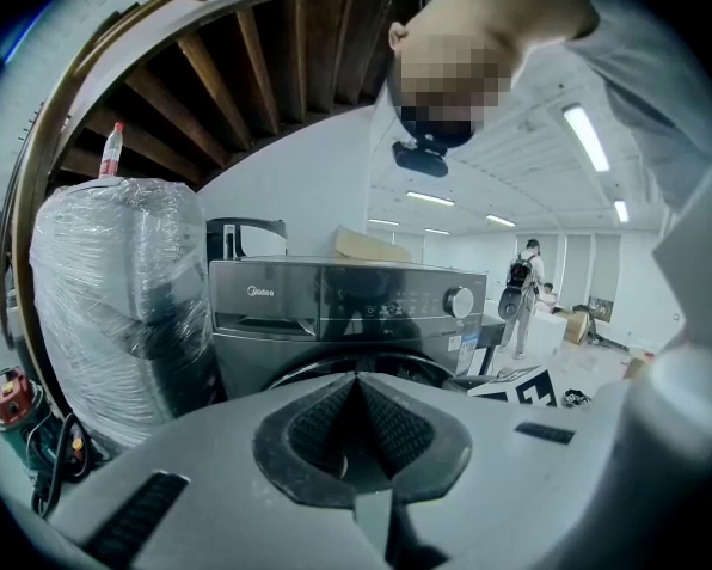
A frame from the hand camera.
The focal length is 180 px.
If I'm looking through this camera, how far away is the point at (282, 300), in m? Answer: 0.277 m
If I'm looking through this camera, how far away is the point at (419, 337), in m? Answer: 0.327 m
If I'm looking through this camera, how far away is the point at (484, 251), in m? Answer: 5.499 m
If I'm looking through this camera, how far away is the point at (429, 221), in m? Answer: 5.319 m
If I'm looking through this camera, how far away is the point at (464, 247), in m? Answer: 5.848 m
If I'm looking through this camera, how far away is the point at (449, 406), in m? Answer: 0.064 m
